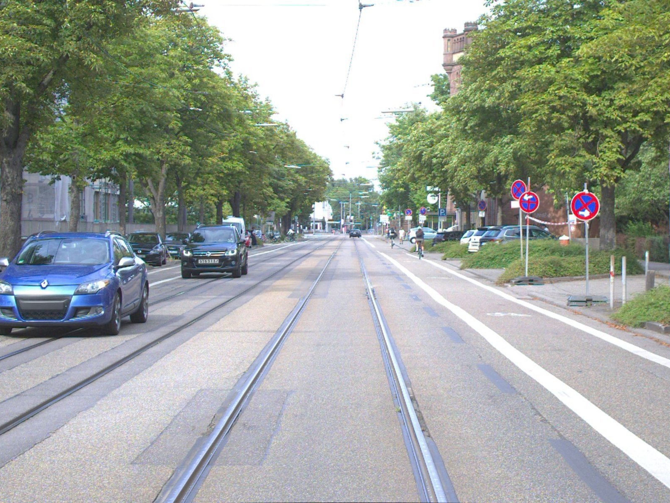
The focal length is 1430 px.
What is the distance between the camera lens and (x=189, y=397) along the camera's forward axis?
12.7 m

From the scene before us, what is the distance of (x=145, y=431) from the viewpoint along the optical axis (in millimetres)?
10702

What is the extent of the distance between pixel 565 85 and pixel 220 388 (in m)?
29.2

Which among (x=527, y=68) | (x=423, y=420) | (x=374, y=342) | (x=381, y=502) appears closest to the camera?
(x=381, y=502)

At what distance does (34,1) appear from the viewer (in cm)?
3596

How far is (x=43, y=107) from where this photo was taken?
3705 centimetres

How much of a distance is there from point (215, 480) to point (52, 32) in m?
27.3

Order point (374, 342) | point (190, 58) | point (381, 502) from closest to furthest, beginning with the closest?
1. point (381, 502)
2. point (374, 342)
3. point (190, 58)

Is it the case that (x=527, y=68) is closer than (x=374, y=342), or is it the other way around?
(x=374, y=342)

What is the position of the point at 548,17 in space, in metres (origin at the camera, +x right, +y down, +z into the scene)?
(6.34, -6.90, 42.56)

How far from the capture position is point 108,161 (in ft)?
178

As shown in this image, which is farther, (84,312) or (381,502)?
(84,312)

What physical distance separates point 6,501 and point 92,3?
32093 millimetres

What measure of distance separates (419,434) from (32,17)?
25984mm

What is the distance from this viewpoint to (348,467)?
362 inches

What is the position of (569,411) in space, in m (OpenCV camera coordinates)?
(1.98, 1.34, 12.11)

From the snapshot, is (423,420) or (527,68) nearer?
(423,420)

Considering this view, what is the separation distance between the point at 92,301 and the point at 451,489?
12.3 metres

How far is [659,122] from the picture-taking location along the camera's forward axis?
43.8 metres

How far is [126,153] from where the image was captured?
53994 mm

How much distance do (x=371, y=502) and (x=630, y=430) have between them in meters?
3.84

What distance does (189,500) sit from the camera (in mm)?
8069

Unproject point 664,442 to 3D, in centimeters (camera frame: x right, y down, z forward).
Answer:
(242, 140, 1054)
